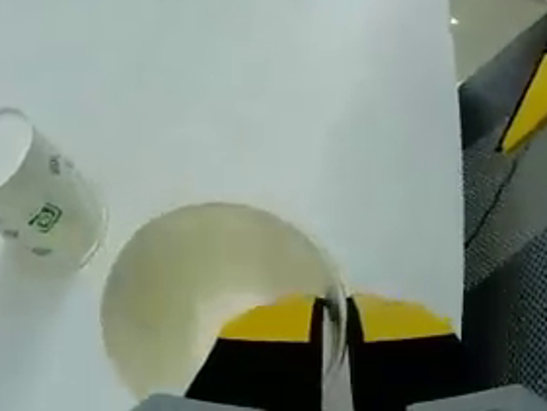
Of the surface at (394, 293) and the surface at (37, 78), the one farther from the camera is the surface at (37, 78).
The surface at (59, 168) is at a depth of 7.8 inches.
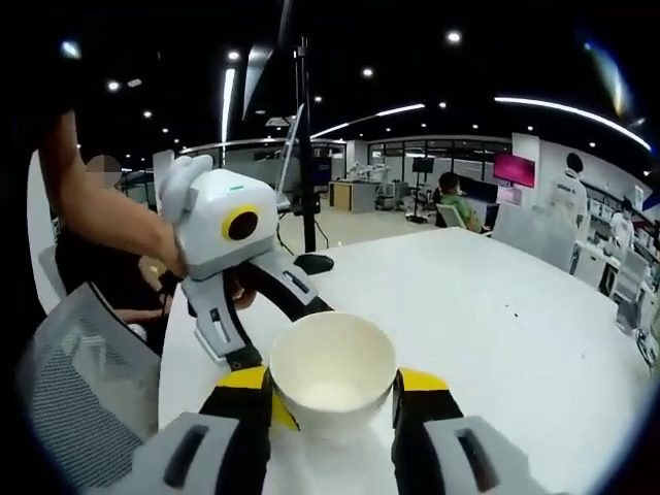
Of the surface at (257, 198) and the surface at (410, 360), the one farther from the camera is the surface at (410, 360).
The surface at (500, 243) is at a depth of 30.7 inches.
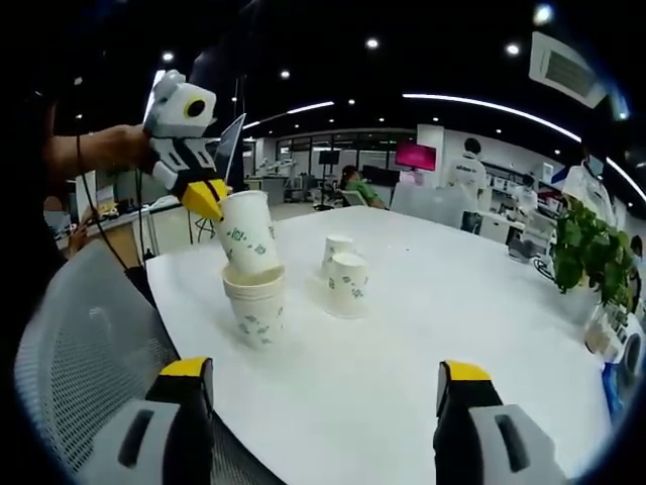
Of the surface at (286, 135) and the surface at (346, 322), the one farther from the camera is the surface at (286, 135).
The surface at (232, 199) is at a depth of 7.4 inches.
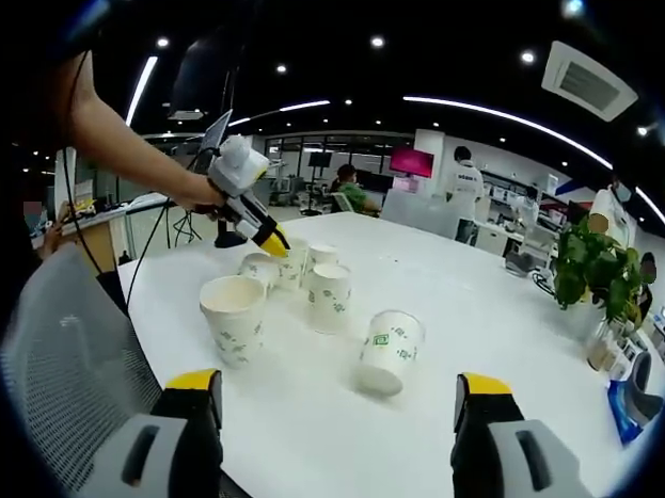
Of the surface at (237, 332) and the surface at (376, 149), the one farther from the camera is the surface at (376, 149).
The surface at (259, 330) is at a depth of 8.7 inches.
